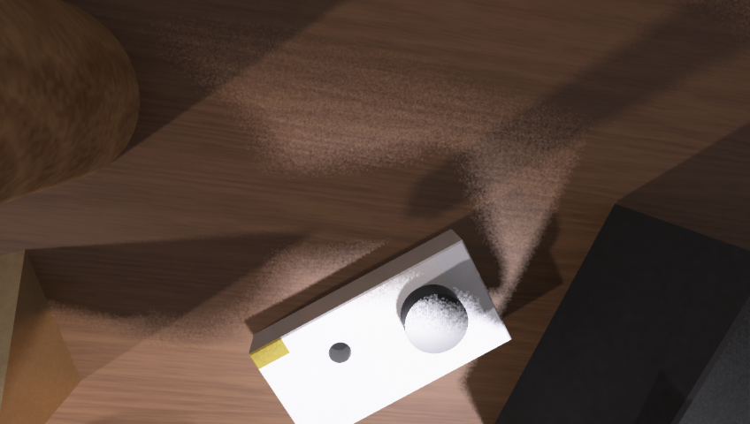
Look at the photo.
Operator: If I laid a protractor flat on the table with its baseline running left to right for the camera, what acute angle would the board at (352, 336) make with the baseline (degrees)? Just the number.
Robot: 28
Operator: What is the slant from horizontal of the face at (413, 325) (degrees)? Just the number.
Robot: 0
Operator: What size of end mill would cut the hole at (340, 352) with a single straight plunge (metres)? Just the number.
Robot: 0.006
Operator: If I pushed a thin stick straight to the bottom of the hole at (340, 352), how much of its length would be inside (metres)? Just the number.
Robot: 0.007
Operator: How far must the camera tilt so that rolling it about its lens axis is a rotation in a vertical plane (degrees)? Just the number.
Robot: 76
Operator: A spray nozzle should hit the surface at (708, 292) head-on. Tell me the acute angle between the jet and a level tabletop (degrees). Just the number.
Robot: 0
